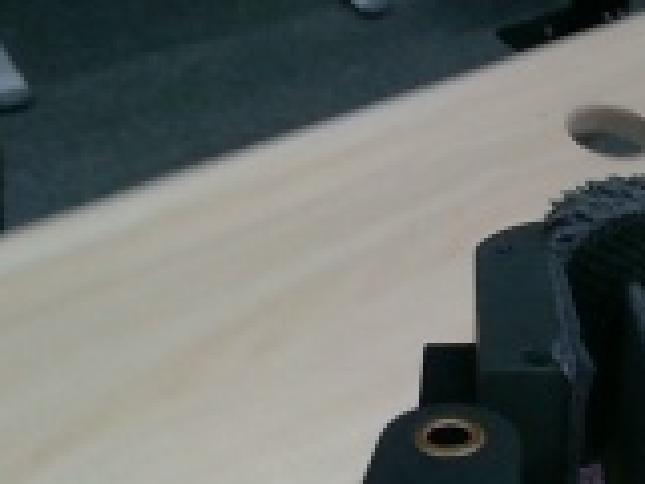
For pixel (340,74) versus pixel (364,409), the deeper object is pixel (340,74).
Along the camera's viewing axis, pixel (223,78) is one hundred seventy-nine centimetres out.
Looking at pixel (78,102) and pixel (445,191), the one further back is pixel (78,102).
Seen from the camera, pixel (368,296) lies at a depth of thirty-seven centimetres.
